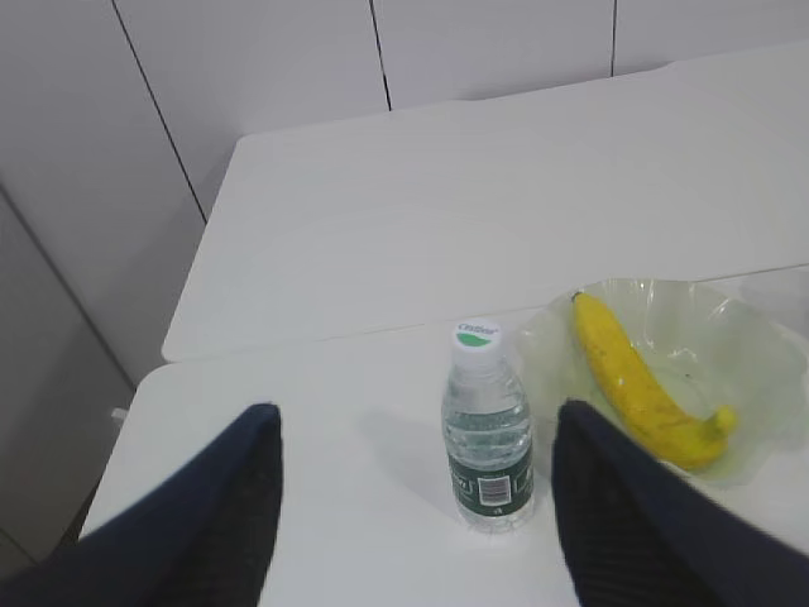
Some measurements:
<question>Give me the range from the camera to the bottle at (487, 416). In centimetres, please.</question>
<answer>38.2cm</answer>
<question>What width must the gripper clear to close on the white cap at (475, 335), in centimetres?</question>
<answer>2.7cm</answer>
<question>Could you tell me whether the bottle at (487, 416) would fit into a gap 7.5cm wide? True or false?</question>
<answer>true</answer>
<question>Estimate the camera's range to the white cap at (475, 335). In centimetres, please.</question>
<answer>35.8cm</answer>
